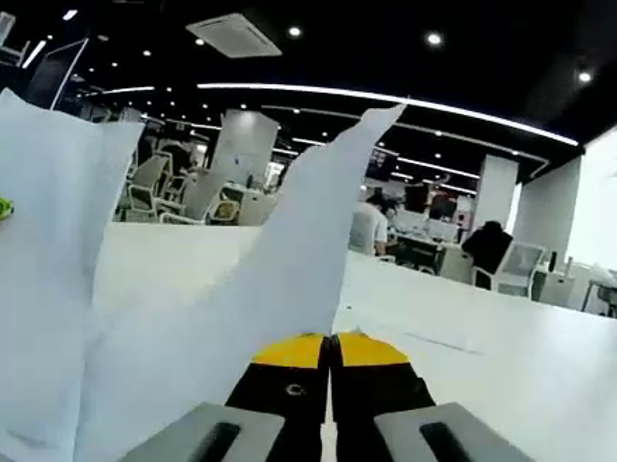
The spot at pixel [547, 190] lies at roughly 169 inches from the camera.
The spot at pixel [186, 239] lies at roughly 25 inches from the camera.
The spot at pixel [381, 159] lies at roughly 120 inches from the camera.
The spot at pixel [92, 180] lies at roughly 8 inches from the camera.
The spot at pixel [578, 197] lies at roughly 120 inches from the camera.
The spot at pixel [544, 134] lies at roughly 124 inches from the camera.
